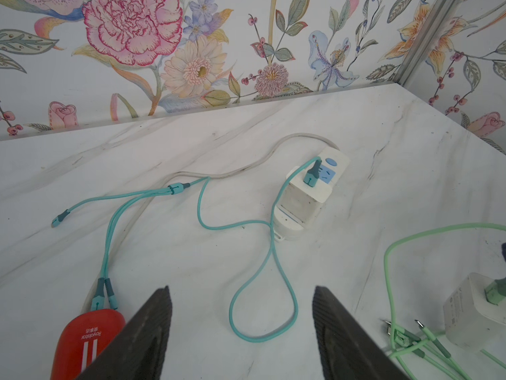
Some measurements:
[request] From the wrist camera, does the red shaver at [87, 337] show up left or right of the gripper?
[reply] The answer is left.
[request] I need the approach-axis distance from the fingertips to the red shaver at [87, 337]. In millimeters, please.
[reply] I'd say 54 millimetres.
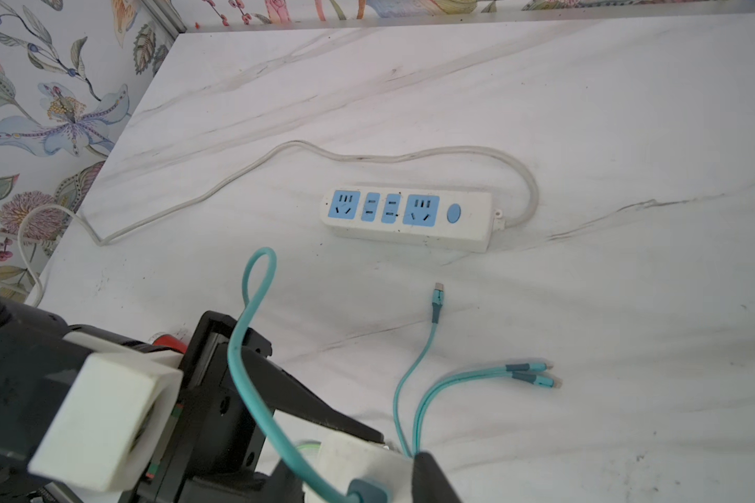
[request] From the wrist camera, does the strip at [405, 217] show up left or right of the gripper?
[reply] The answer is right.
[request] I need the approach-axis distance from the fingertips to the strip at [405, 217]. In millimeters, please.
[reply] I'd say 298 millimetres.
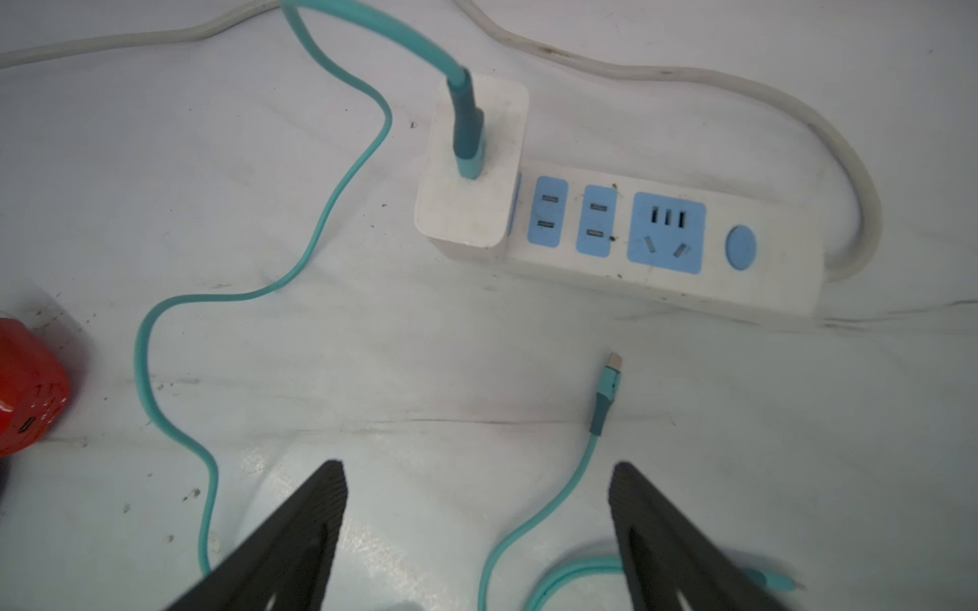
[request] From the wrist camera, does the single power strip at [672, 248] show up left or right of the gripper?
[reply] The answer is right.
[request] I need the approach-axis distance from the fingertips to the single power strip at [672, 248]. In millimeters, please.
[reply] I'd say 94 millimetres.
